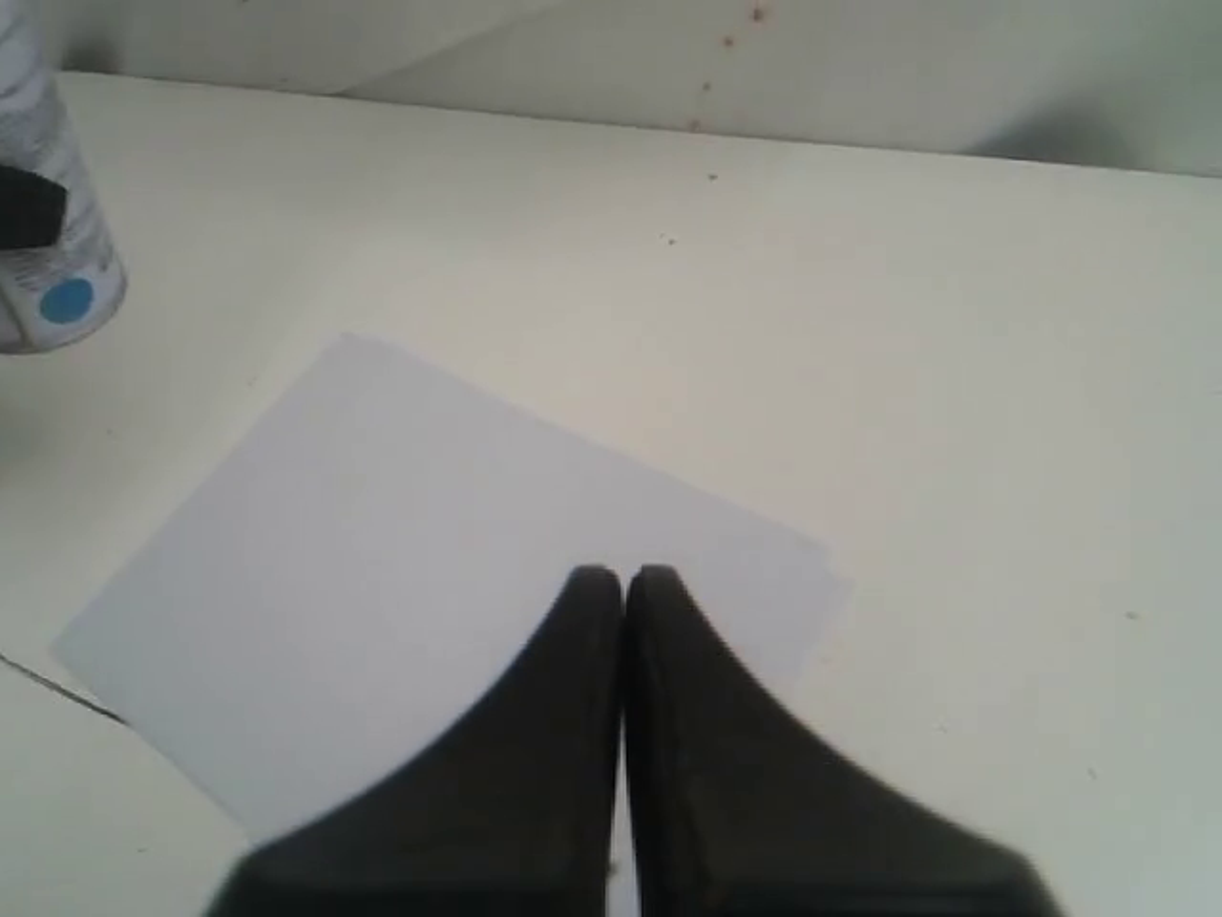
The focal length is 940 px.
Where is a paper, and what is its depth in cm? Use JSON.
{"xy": [367, 562], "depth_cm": 43.2}
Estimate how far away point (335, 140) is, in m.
0.62
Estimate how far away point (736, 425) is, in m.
0.43
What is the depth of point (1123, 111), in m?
0.44
